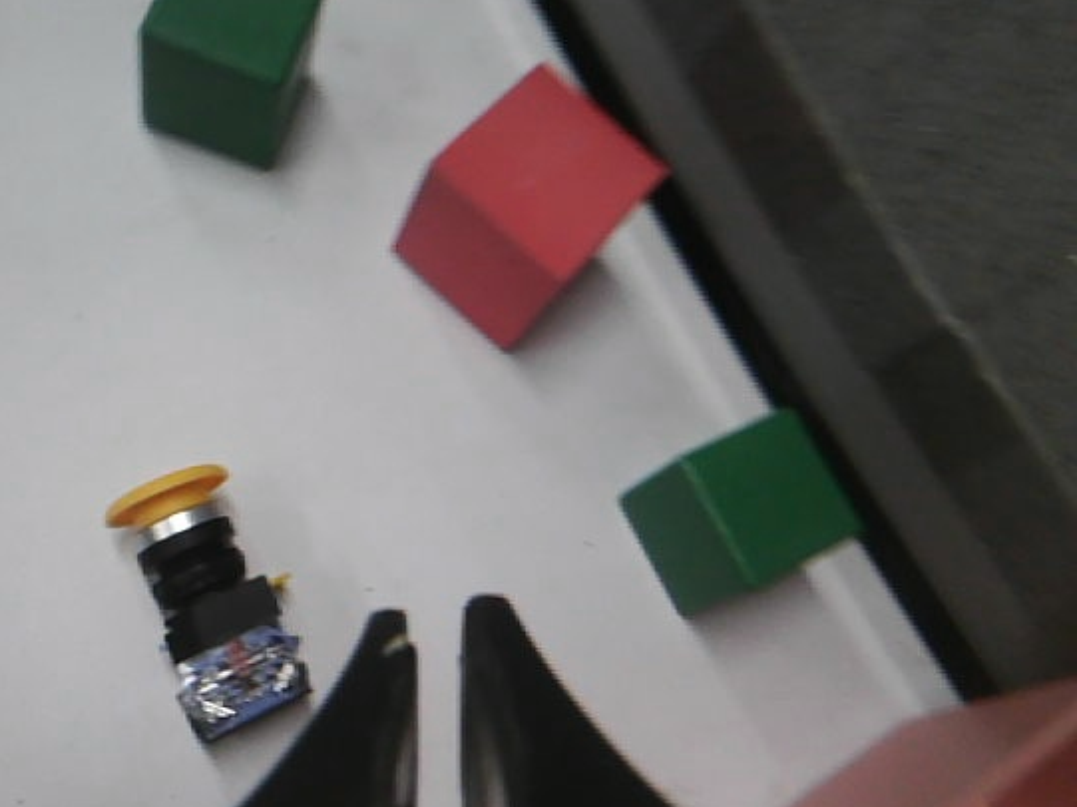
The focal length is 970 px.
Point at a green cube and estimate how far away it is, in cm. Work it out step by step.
Position in the image: (729, 519)
Edges: (652, 561), (825, 465)
Size in pixels = √((825 - 652)² + (561 - 465)²) = 198 px
Real size ≈ 6.4 cm
Depth = focal length × real size / size in pixels = 970 × 6.4 / 198 = 31.4 cm
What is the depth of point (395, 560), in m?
0.319
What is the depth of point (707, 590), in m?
0.314
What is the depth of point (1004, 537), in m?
0.305
